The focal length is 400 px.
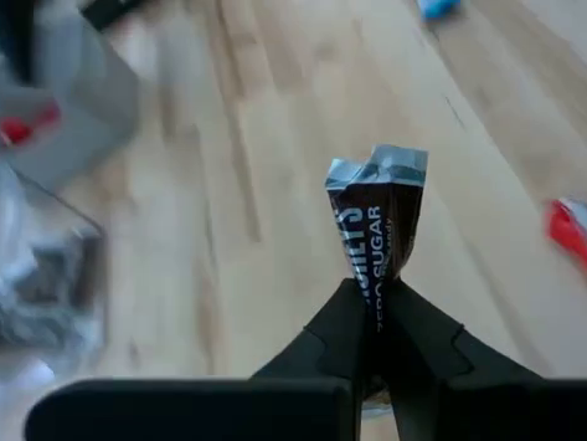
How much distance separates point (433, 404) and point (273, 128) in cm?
31.3

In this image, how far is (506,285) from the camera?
21.2cm

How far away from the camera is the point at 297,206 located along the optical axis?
0.30 m

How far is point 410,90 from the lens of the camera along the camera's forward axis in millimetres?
299

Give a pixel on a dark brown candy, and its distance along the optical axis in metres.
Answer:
[375, 234], 0.090 metres

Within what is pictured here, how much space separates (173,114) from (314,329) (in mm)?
399

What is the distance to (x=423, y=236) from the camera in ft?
0.81

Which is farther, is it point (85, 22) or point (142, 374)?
point (85, 22)

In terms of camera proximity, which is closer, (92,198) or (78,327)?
(78,327)

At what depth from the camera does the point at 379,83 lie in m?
0.32

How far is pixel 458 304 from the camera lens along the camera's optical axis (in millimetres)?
220

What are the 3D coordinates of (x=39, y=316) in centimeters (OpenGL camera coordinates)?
(-21.7, -8.2, -36.5)

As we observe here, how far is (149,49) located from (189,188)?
0.24 metres

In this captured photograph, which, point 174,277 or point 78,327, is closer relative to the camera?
point 174,277

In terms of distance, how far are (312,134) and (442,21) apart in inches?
5.45

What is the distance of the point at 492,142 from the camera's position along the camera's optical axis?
0.820 ft

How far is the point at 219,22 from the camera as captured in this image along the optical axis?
1.521ft

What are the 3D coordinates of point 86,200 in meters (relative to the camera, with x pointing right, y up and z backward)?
(-0.212, 0.020, -0.437)
